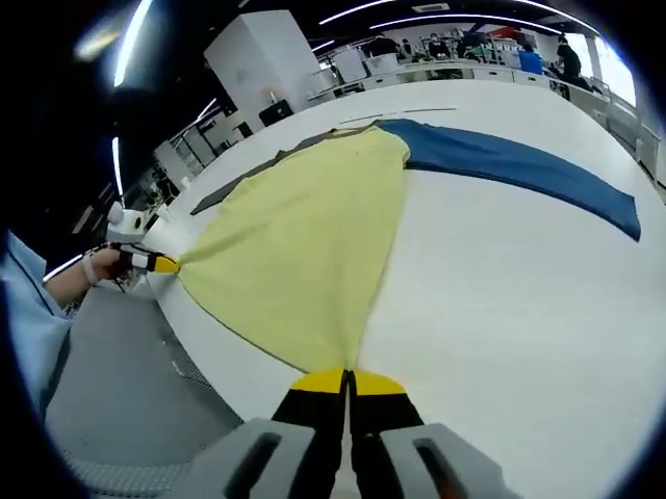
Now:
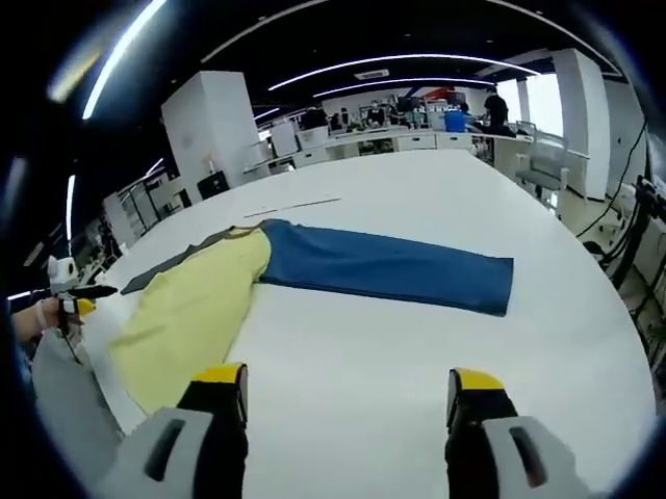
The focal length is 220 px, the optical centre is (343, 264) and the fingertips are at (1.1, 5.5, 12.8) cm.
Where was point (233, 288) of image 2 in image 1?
[373, 174]
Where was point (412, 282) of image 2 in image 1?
[570, 188]
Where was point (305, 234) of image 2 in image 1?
[439, 131]
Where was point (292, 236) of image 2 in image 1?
[425, 132]
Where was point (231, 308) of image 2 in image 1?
[381, 191]
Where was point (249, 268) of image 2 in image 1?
[390, 155]
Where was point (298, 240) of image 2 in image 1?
[435, 135]
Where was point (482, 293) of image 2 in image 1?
[622, 217]
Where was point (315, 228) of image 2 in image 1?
[446, 128]
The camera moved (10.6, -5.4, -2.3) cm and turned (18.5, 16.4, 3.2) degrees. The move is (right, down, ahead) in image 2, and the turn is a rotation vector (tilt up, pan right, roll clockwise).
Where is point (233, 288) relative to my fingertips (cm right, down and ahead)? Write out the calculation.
In image 1: (373, 174)
Lens distortion: too large to triangulate
Depth by eye ≈ 26.5 cm
Right of the camera ≈ -14.6 cm
Down from the camera ≈ 3.1 cm
Offset = (right, down, depth) − fingertips = (-14.6, 3.1, 26.5) − (1.1, 5.5, 12.8) = (-15.7, -2.4, 13.7) cm
Between the fingers? no
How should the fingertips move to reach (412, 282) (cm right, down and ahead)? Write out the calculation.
In image 1: (570, 188)
Lens distortion: too large to triangulate
Depth by eye ≈ 21.3 cm
Right of the camera ≈ 6.9 cm
Down from the camera ≈ 1.7 cm
Offset = (right, down, depth) − fingertips = (6.9, 1.7, 21.3) − (1.1, 5.5, 12.8) = (5.8, -3.8, 8.5) cm
Between the fingers? no
